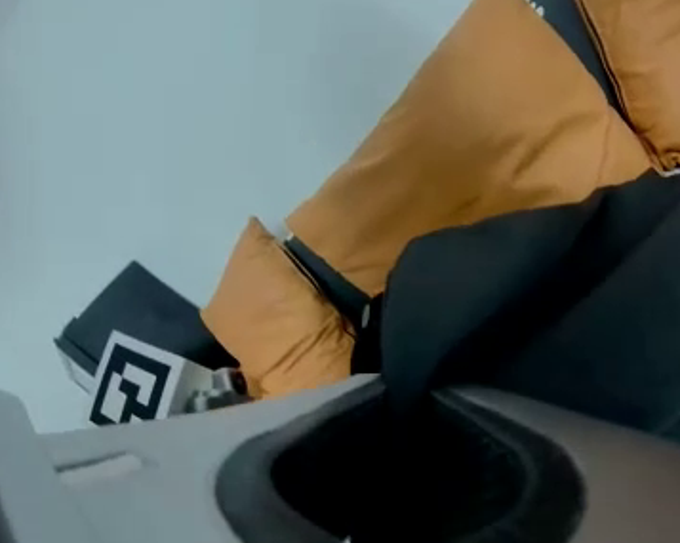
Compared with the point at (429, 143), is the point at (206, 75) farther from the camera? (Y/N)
Y.
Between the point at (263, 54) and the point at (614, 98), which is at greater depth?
The point at (263, 54).
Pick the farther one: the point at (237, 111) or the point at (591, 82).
The point at (237, 111).
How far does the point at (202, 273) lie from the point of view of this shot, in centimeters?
89.1 cm.
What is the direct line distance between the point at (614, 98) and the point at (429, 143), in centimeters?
29.3 cm.
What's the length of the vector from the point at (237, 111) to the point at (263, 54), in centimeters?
12.9 cm.
